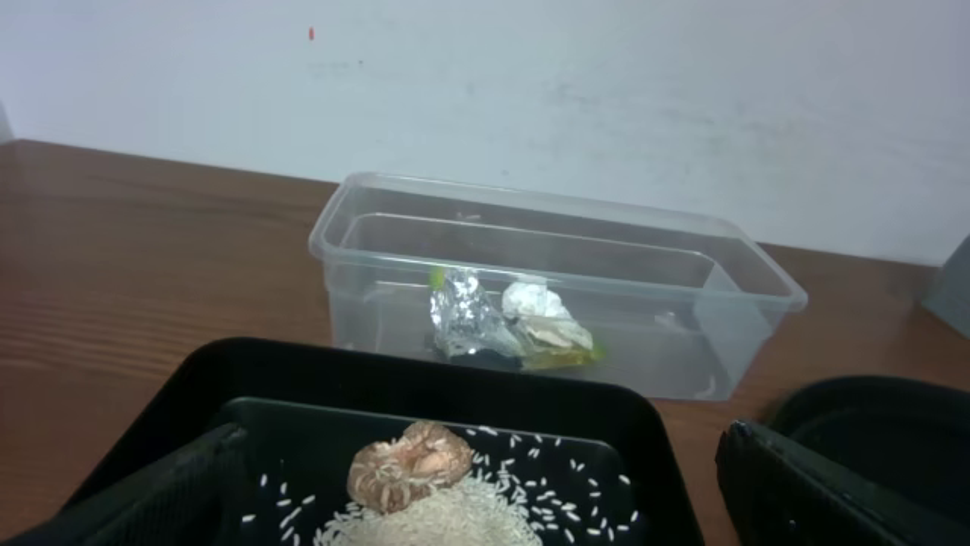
Give me the range from the camera to the rice @ (453, 522). (in metres)
0.244
How far left/right must the TCP travel to sit in line with the rice @ (453, 522)? (in metres) Use signs: + is right.
-0.017
To point directly at the rice @ (453, 522), which way does the arm need to shift in the wrist camera view, upward or downward?
down
